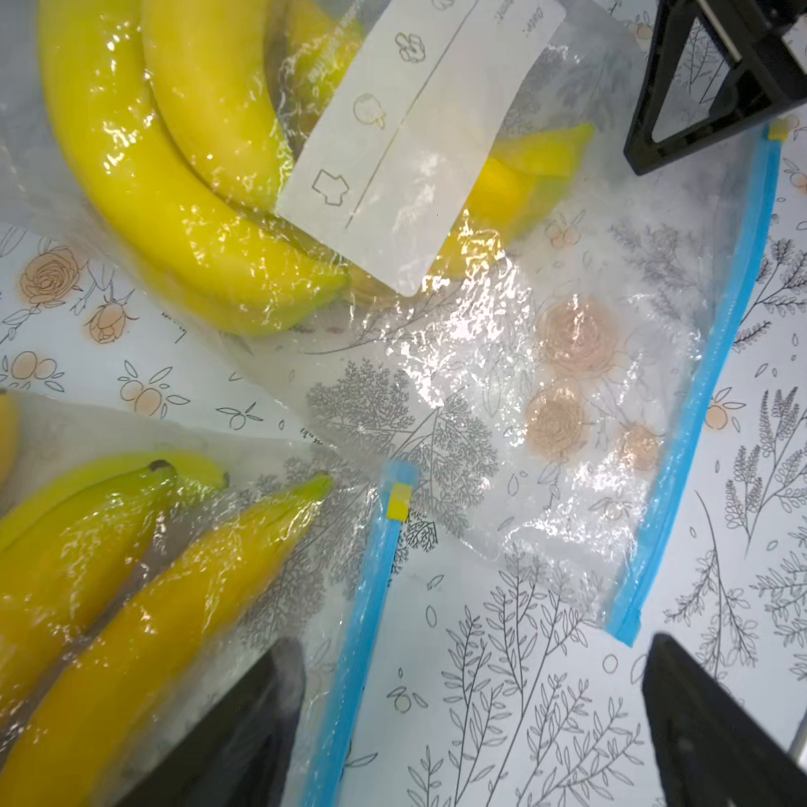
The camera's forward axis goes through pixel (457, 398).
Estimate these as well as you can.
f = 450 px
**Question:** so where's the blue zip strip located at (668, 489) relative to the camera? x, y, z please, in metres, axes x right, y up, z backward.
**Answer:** (0.088, -0.036, -0.198)

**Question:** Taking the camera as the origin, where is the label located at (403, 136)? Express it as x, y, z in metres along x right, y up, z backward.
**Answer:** (-0.022, 0.086, -0.159)

